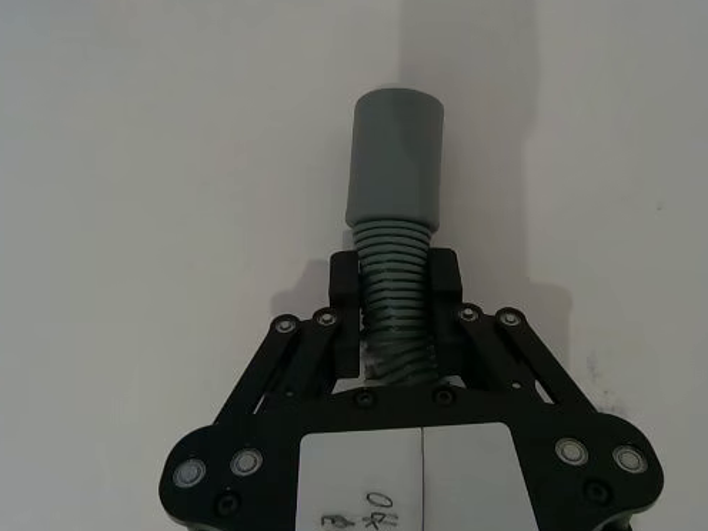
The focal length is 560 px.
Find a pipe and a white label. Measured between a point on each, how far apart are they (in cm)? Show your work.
Pipe: at (394, 159), depth ~ 17.5 cm
White label: at (420, 487), depth ~ 10.4 cm
Gap in the image plane ~ 6.7 cm
Depth gap = 17.5 - 10.4 = 7.1 cm
Straight-line distance = sqrt(gap in the image plane**2 + depth gap**2) = sqrt(6.7**2 + 7.1**2) = 9.8 cm
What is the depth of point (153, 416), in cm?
18.2
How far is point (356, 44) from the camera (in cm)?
19.4
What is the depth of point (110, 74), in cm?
21.0
